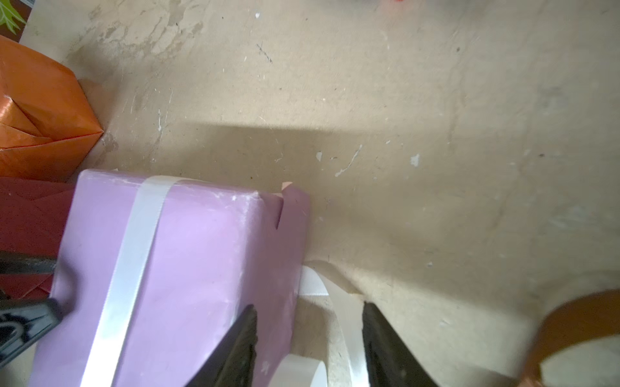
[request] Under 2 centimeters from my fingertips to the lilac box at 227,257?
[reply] nope
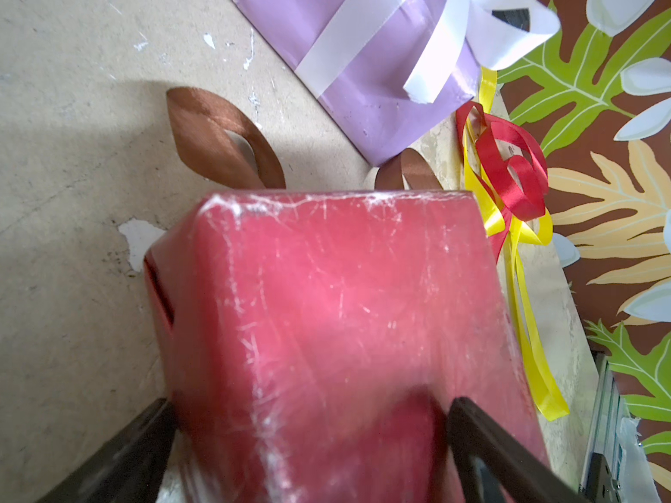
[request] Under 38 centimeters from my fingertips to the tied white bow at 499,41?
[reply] yep
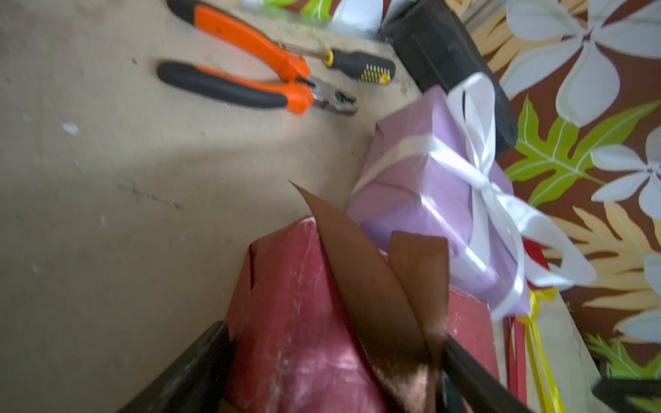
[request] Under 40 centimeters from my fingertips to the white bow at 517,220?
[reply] yep
